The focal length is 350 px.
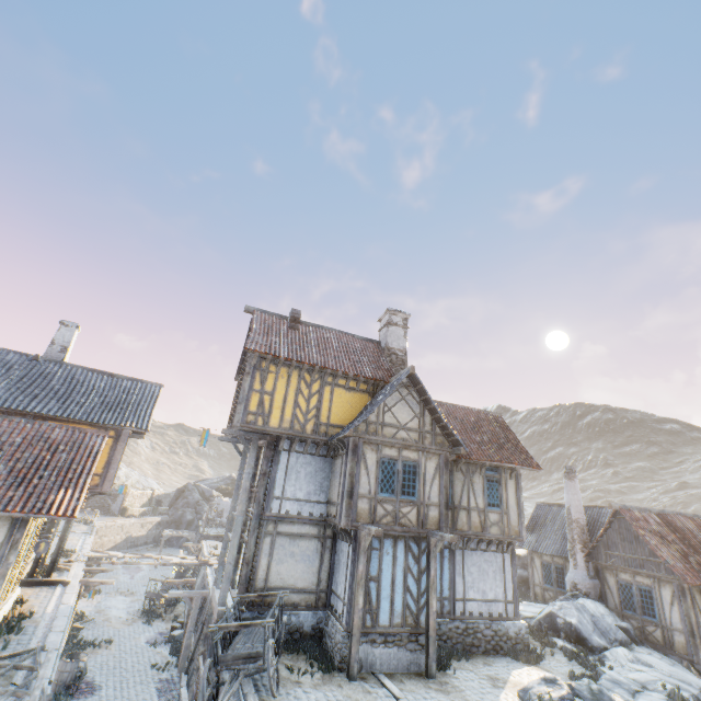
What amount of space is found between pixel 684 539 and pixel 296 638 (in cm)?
2015

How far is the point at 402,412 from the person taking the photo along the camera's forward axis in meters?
14.1

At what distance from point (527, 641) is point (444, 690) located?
234 inches

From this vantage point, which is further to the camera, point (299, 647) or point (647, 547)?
point (647, 547)

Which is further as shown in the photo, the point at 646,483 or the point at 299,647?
the point at 646,483

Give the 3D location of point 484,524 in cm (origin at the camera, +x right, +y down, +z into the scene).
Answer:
(565, 731, 1475)

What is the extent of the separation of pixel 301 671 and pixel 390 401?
8.91m

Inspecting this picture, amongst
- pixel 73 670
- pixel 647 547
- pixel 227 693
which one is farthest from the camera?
pixel 647 547

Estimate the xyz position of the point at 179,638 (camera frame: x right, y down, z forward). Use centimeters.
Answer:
(-945, 1584, 1931)

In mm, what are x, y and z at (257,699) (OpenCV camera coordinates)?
(-2255, 8499, 8539)

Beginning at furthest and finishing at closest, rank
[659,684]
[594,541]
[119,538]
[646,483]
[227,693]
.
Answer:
1. [646,483]
2. [119,538]
3. [594,541]
4. [659,684]
5. [227,693]

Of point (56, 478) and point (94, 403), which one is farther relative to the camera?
point (94, 403)

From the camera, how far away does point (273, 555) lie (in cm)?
1289

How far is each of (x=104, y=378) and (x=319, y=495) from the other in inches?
562

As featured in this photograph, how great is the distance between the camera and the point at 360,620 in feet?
35.6

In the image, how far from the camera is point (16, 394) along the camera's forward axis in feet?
53.5

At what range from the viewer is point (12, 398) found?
16016mm

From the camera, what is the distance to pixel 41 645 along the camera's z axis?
973cm

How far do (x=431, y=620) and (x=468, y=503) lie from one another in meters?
4.74

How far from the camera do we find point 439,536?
39.0 feet

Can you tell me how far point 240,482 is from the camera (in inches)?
626

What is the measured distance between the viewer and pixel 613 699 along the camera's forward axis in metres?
10.0

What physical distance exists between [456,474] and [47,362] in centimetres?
2142
